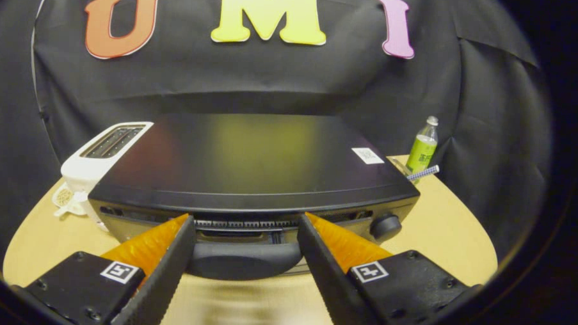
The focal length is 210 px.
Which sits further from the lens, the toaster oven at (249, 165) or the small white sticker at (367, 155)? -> small white sticker
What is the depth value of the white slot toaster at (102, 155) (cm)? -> 19.9
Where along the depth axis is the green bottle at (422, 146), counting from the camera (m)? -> 0.415
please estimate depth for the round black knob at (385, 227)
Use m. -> 0.174
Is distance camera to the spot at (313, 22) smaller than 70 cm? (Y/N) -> Y.
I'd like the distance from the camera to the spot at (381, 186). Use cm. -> 18.1
